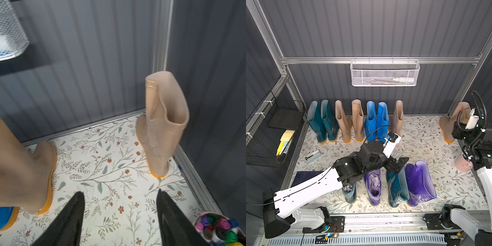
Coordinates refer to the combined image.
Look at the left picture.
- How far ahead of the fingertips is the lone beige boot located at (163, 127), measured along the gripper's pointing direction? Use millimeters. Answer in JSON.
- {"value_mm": 170}
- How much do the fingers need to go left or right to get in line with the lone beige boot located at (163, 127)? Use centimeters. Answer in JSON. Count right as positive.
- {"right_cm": 7.8}
